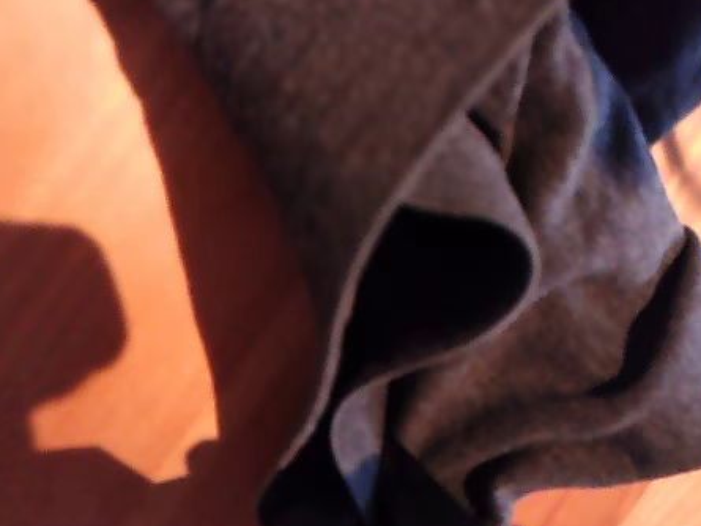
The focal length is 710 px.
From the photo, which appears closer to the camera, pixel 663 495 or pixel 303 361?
pixel 303 361

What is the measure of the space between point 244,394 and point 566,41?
8.2cm

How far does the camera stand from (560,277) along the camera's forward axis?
0.428 ft

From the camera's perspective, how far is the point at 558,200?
4.95 inches

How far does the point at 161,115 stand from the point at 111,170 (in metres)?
0.01

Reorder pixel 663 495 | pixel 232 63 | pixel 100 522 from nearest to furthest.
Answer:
pixel 232 63 < pixel 100 522 < pixel 663 495

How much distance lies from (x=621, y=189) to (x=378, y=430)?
0.205ft

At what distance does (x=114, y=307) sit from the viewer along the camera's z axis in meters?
0.12

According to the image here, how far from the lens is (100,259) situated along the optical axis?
4.68 inches

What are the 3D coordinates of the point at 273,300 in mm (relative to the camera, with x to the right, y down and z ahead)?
(-14, 7, 127)

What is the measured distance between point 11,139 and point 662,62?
4.34 inches

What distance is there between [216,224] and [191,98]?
0.02 m

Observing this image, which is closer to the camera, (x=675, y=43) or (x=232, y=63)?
(x=232, y=63)

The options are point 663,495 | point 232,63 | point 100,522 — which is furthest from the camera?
point 663,495

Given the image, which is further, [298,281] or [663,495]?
[663,495]

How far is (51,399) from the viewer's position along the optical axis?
0.12m

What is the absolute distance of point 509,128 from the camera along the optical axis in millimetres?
124

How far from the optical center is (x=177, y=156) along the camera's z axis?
119mm

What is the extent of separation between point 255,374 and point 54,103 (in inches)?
2.18

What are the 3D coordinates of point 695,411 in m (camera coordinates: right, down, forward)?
(0.070, 0.030, 0.142)

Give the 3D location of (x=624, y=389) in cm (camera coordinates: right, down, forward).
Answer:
(5.3, 2.4, 13.6)

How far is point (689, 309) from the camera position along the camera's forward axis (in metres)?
0.14

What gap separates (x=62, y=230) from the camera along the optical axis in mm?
117
